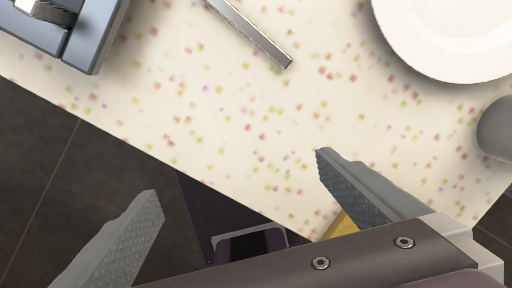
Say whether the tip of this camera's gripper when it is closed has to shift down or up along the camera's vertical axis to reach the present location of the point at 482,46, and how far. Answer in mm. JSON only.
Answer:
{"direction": "up", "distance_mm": 140}

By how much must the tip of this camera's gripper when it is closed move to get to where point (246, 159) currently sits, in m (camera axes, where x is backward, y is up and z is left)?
(-0.154, 0.008, 0.000)

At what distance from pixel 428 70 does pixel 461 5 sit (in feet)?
0.274

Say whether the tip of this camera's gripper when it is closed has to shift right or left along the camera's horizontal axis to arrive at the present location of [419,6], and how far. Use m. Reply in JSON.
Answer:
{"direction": "right", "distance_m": 0.196}

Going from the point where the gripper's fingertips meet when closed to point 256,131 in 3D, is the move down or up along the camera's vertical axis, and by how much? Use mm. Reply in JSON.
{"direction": "up", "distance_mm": 43}

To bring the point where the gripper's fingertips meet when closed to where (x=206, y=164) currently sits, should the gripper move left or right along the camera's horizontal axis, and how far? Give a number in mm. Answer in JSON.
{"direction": "left", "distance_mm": 51}

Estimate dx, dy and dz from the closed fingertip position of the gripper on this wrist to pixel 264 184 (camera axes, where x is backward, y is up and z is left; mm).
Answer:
(-164, -25, -23)

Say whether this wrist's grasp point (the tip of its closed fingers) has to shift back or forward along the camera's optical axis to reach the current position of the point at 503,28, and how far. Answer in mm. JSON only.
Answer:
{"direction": "forward", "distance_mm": 127}

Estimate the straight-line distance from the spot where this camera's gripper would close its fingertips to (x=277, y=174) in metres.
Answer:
0.167

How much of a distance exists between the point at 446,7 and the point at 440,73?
2.95 inches

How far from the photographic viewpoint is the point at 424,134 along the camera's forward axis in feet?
1.133

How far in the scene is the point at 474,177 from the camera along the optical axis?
366 millimetres

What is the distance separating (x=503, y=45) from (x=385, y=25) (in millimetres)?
146

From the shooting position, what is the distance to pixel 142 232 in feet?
0.484

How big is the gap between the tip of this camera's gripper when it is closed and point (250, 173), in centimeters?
15.9

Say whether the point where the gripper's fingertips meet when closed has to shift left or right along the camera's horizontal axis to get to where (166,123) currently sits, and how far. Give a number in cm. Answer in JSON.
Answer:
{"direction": "left", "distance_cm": 9.5}

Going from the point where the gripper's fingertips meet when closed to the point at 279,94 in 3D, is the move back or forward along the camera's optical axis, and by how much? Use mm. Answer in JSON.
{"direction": "forward", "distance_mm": 136}

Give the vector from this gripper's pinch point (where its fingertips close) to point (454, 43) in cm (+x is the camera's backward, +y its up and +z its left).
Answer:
(-12.4, 14.4, -24.1)

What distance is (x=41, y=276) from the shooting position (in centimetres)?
124.7

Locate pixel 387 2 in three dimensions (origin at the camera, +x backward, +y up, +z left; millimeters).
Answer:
(-284, 151, -140)
